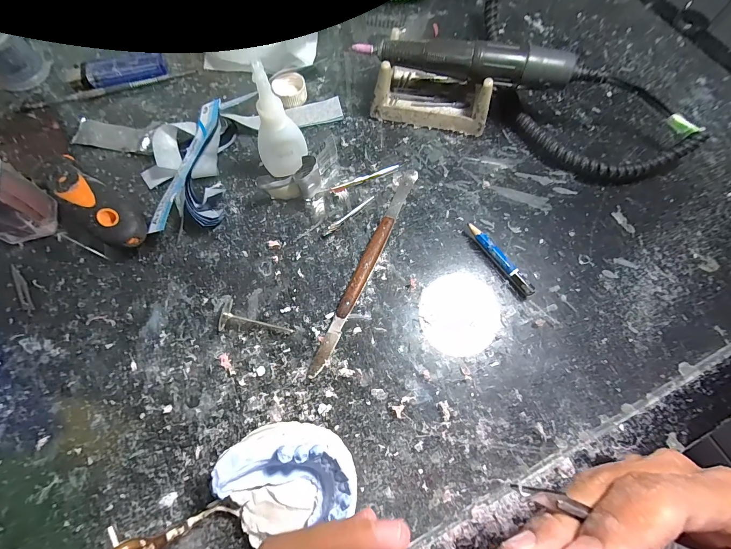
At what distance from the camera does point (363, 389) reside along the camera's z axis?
210 mm

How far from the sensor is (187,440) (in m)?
0.198

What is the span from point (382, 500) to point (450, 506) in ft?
0.127

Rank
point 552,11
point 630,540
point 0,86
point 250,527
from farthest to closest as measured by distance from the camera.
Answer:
point 552,11
point 0,86
point 250,527
point 630,540

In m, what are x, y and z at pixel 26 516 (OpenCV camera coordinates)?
(-0.190, 0.135, 0.184)

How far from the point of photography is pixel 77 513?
185mm

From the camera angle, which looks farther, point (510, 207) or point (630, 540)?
point (510, 207)

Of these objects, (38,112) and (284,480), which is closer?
(284,480)

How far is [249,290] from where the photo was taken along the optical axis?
23.4 cm

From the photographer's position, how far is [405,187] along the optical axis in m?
0.263

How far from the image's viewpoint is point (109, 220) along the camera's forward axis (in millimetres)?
224

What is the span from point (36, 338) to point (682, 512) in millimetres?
341

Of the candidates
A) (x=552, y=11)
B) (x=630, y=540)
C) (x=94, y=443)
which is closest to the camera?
(x=630, y=540)

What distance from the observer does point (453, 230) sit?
0.254m

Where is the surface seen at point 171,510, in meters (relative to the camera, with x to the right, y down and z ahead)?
(-0.109, 0.133, 0.185)

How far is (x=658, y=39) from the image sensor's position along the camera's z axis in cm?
33.2

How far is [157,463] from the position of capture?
0.194 metres

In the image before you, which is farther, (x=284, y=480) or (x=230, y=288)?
(x=230, y=288)

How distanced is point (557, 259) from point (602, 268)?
34 millimetres

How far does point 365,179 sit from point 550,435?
0.220 meters

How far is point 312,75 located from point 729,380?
1.316 ft

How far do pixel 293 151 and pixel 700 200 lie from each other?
32.8cm

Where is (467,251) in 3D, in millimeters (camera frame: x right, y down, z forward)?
(77, -18, 247)
